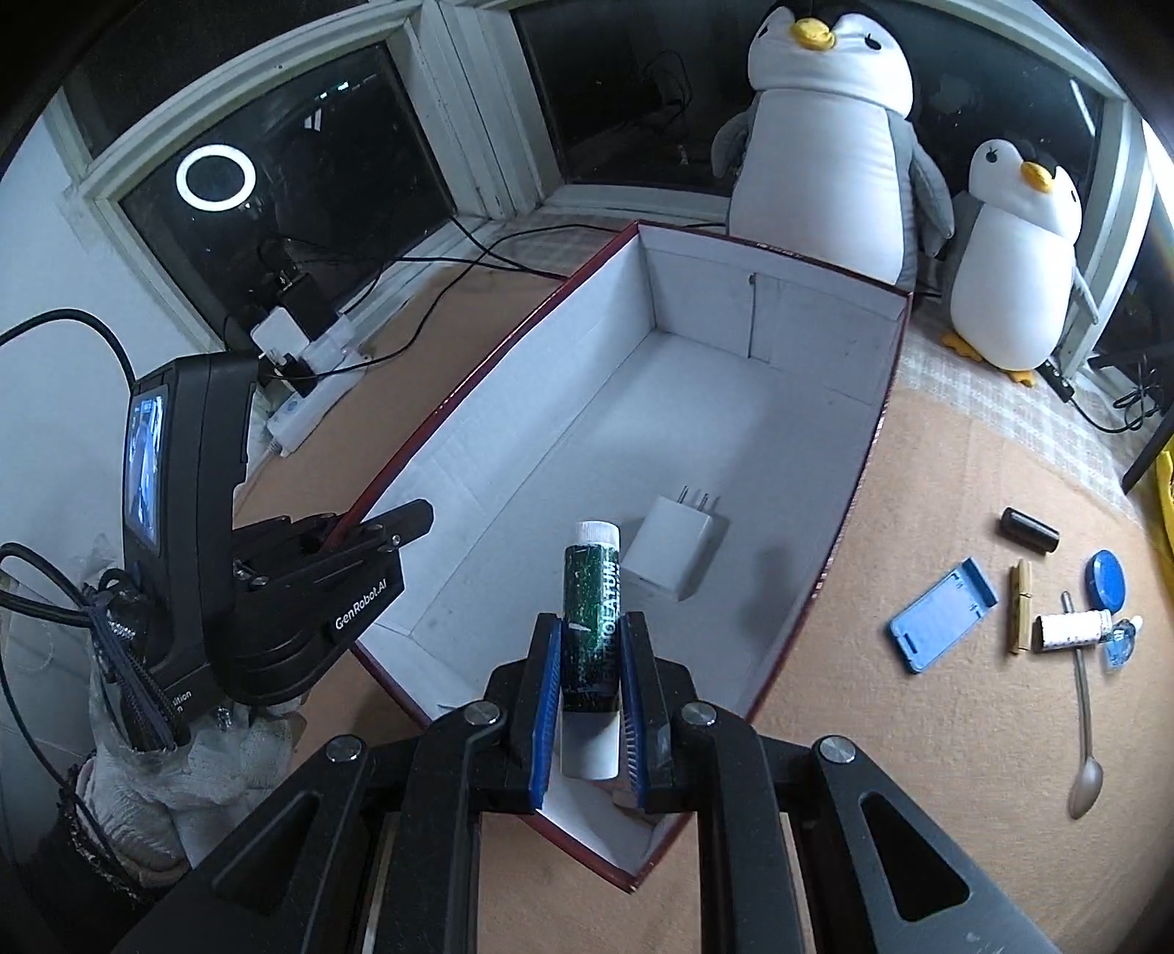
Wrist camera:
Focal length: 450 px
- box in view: yes
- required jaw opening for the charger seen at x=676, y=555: 3.6 centimeters
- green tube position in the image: x=591, y=624
